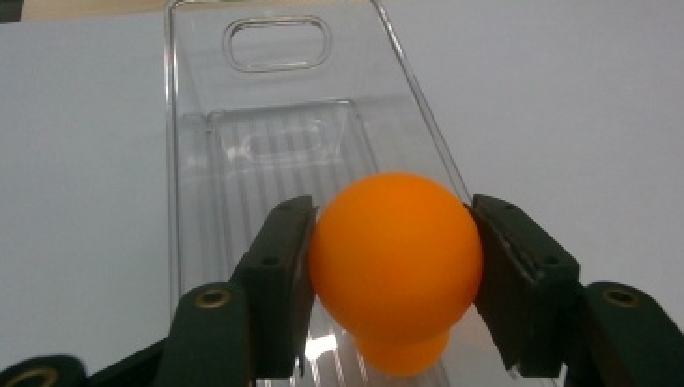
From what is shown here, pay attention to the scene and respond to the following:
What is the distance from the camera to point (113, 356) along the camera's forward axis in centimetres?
17.6

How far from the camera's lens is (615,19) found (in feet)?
1.120

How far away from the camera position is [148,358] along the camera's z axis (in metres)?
0.065

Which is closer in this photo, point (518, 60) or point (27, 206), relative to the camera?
point (27, 206)

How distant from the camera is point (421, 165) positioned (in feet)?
0.795

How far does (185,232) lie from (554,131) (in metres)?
0.236

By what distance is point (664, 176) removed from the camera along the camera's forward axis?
25.2 cm

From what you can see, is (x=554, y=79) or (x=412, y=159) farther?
(x=554, y=79)

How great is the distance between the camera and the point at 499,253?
0.233 ft

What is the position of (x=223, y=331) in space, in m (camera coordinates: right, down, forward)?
(-0.018, 0.021, 0.063)

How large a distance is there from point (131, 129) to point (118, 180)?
0.035 meters

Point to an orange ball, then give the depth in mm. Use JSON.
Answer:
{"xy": [393, 260], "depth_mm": 75}

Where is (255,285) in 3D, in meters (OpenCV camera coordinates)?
(-0.016, 0.017, 0.074)

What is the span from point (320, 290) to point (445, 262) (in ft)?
0.099

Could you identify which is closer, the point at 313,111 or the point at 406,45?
the point at 313,111

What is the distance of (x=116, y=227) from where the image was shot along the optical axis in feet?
0.682

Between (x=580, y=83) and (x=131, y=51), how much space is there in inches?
12.41

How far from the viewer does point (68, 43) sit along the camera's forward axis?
0.895ft
